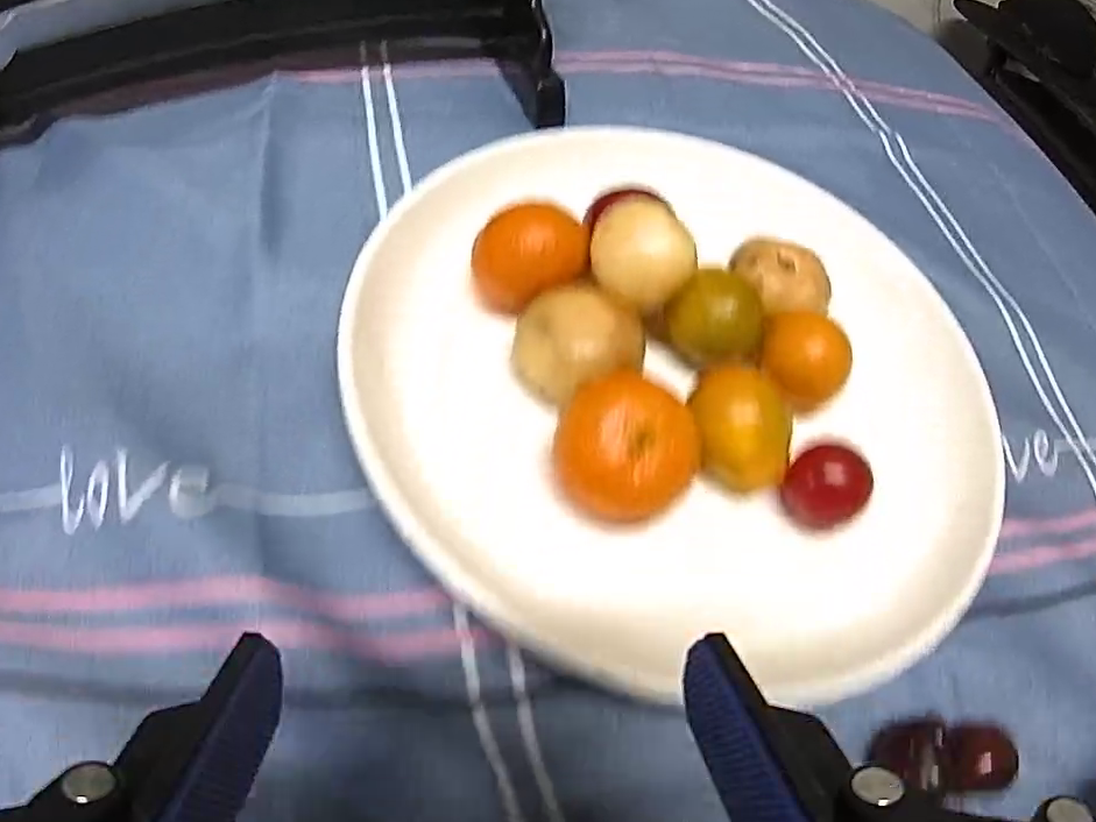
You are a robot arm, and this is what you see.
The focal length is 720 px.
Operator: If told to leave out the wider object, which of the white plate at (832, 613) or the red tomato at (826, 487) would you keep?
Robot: the red tomato
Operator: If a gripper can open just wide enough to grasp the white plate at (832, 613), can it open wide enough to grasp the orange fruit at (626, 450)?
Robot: yes
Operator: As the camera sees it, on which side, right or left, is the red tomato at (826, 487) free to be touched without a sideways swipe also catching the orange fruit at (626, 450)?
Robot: right
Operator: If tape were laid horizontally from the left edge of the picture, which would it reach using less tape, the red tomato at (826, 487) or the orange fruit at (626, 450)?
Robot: the orange fruit
